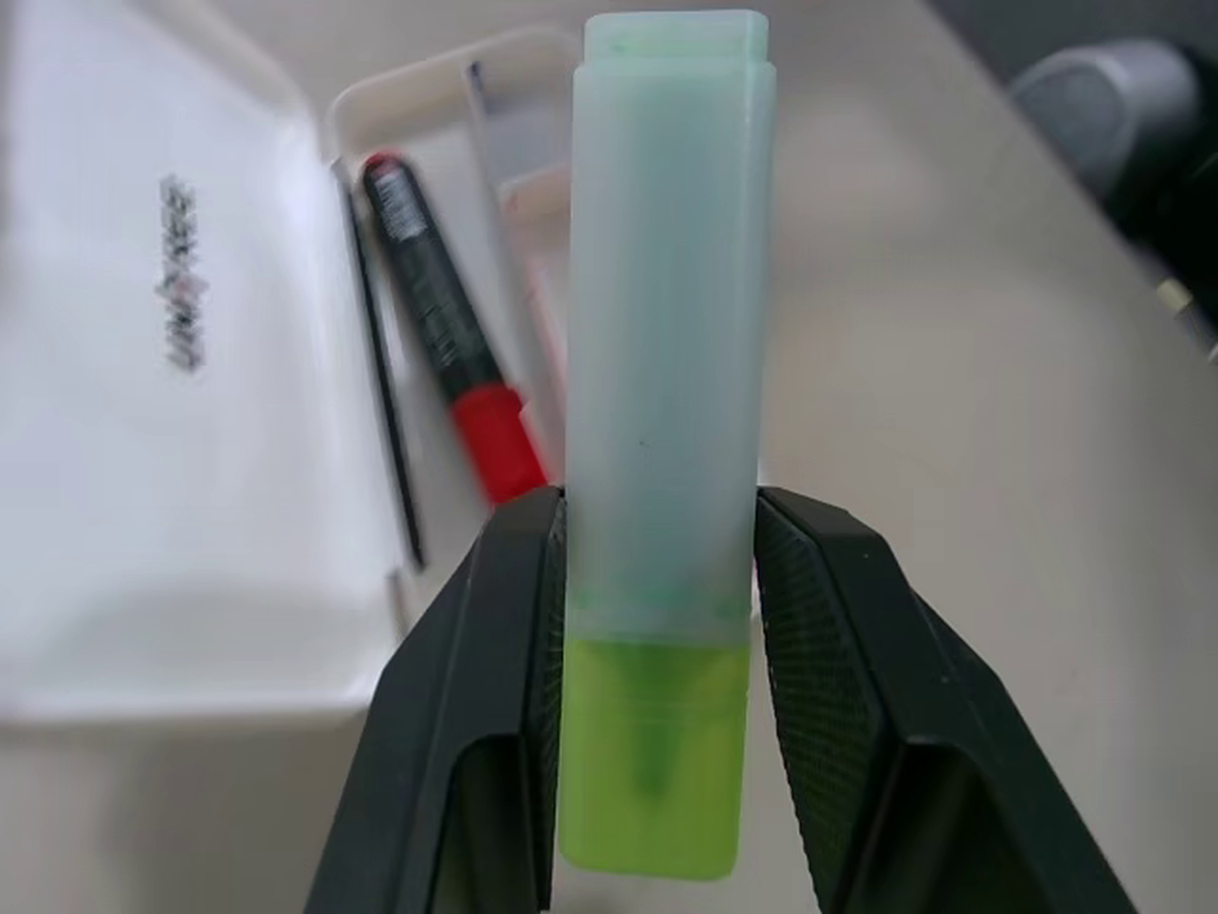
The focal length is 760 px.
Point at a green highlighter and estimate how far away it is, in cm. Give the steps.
Pixel: (659, 496)
Endpoints: (567, 441), (757, 445)
Span in the image = sqrt((757 - 567)**2 + (445 - 441)**2) = 190 px
Actual span ~ 2.5 cm
Depth = focal length * actual span / span in the image = 760 * 2.5 / 190 = 10.0 cm
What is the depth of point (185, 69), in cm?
19.9
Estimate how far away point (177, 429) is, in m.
0.144
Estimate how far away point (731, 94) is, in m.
0.096
